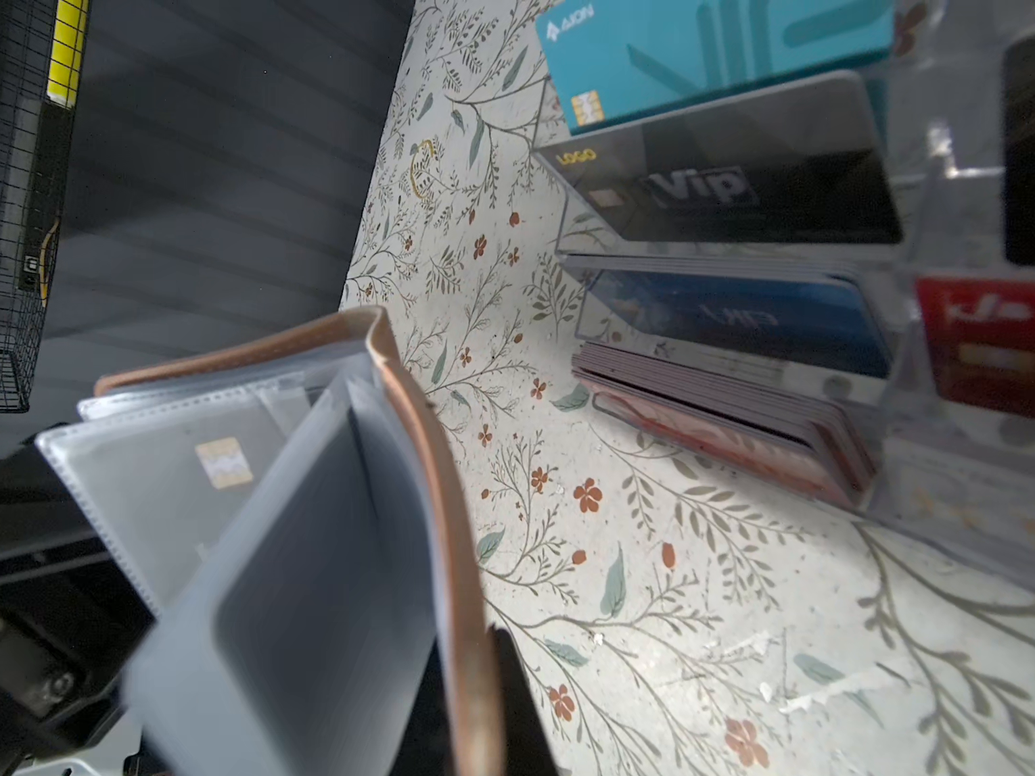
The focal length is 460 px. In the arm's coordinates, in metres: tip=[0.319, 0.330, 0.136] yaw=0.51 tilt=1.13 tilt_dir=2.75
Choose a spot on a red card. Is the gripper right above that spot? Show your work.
Red card: at (1003, 364)
Spot straight below the gripper: (742, 610)
Gap right in the picture: about 0.082 m
Gap up in the picture: about 0.053 m
Picture right, in the arm's axes = (cos(yaw), sin(yaw)) = (cos(0.51), sin(0.51)) = (0.873, 0.488)
Picture up, in the arm's axes = (-sin(yaw), cos(yaw)) = (-0.488, 0.873)
Move = gap right * picture right + gap up * picture up = 0.082 * (0.873, 0.488) + 0.053 * (-0.488, 0.873) = (0.046, 0.086) m
New position = tip + move = (0.319, 0.330) + (0.046, 0.086) = (0.365, 0.416) m
Distance to move = sqrt(0.046^2 + 0.086^2) = 0.098 m
Lined up (within 0.02 m)? 0.098 >= 0.02, so no
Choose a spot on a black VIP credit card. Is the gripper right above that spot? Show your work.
Black VIP credit card: at (755, 167)
Spot straight below the gripper: (742, 610)
Gap right in the picture: about 0.057 m
Gap up in the picture: about 0.101 m
Picture right, in the arm's axes = (cos(yaw), sin(yaw)) = (cos(0.51), sin(0.51)) = (0.873, 0.488)
Picture up, in the arm's axes = (-sin(yaw), cos(yaw)) = (-0.488, 0.873)
Move = gap right * picture right + gap up * picture up = 0.057 * (0.873, 0.488) + 0.101 * (-0.488, 0.873) = (0.000, 0.116) m
New position = tip + move = (0.319, 0.330) + (0.000, 0.116) = (0.319, 0.446) m
Distance to move = sqrt(0.000^2 + 0.116^2) = 0.116 m
Lined up (within 0.02 m)? 0.116 >= 0.02, so no
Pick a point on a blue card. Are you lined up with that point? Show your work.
Blue card: at (805, 322)
Spot straight below the gripper: (742, 610)
Gap right in the picture: about 0.053 m
Gap up in the picture: about 0.071 m
Picture right, in the arm's axes = (cos(yaw), sin(yaw)) = (cos(0.51), sin(0.51)) = (0.873, 0.488)
Picture up, in the arm's axes = (-sin(yaw), cos(yaw)) = (-0.488, 0.873)
Move = gap right * picture right + gap up * picture up = 0.053 * (0.873, 0.488) + 0.071 * (-0.488, 0.873) = (0.012, 0.088) m
New position = tip + move = (0.319, 0.330) + (0.012, 0.088) = (0.331, 0.418) m
Distance to move = sqrt(0.012^2 + 0.088^2) = 0.089 m
Lined up (within 0.02 m)? 0.089 >= 0.02, so no
